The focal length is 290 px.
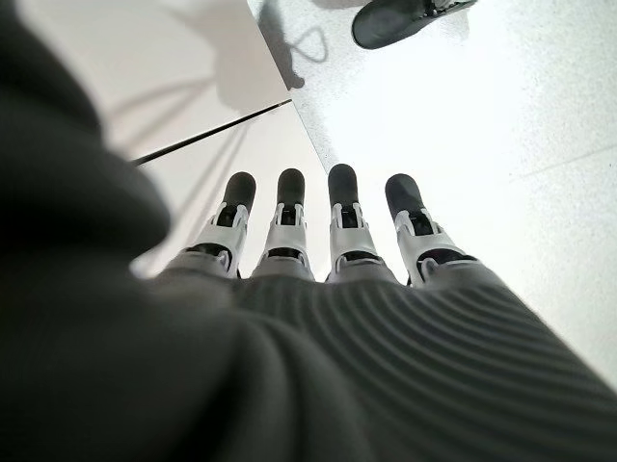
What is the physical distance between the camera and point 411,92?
0.391m

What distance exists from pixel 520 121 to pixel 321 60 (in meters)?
0.278

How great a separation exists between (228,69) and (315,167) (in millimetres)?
154

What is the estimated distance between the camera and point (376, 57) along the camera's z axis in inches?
14.88

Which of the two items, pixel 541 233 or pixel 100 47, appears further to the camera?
pixel 541 233

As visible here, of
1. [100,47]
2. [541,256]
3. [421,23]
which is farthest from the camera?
[541,256]

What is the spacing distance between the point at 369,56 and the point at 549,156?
0.936 ft

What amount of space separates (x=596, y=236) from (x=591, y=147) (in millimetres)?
145

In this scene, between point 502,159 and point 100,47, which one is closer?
point 100,47

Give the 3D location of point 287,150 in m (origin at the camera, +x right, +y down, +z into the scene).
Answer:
(0.004, -0.089, 0.311)

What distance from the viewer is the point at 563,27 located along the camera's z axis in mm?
328

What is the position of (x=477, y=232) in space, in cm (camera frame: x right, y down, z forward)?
(31.7, -0.1, 47.1)

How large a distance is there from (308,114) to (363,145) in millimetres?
96

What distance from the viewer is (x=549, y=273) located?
477mm

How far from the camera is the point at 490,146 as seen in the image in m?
0.405

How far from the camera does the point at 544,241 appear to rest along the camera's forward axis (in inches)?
17.83

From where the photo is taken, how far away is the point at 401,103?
15.70 inches

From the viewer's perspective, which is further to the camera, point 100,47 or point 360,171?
point 360,171

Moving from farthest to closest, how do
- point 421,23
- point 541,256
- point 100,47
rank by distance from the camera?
point 541,256 > point 421,23 > point 100,47

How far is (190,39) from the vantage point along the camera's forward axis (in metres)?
0.215

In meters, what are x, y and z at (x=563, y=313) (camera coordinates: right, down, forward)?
(0.496, 0.143, 0.503)

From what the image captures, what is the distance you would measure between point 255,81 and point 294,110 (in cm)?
7.2

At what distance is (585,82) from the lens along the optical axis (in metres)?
0.346
